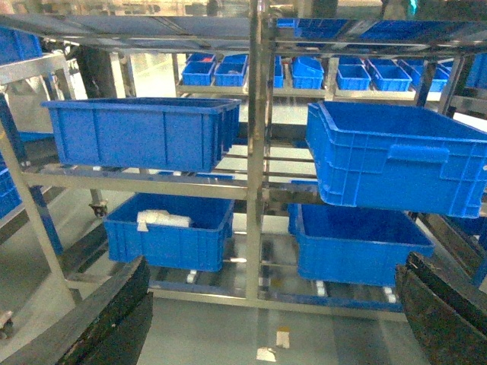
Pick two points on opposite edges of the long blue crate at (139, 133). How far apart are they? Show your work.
Actual size ≈ 55.1 cm
Edges: (53, 131), (235, 136)
Size in pixels = sqrt((235 - 53)^2 + (136 - 131)^2) = 182 px
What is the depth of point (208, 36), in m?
0.858
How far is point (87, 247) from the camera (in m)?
1.179
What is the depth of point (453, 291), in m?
0.081
